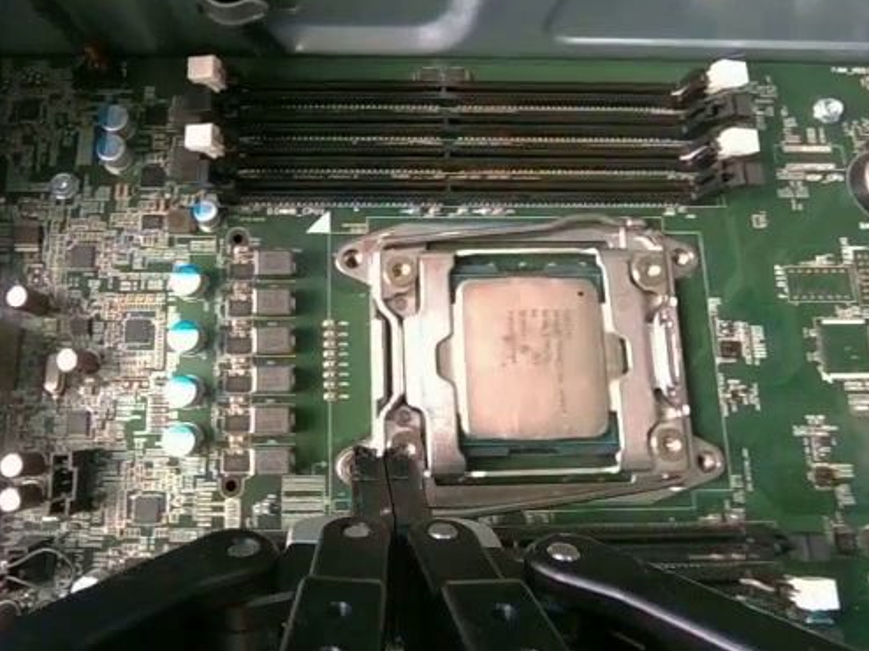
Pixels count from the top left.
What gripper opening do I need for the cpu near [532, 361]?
I'd estimate 41 mm.
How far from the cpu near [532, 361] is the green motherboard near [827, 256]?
Looks like 98 mm.
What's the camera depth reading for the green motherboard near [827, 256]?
The green motherboard near [827, 256] sits about 203 mm away.
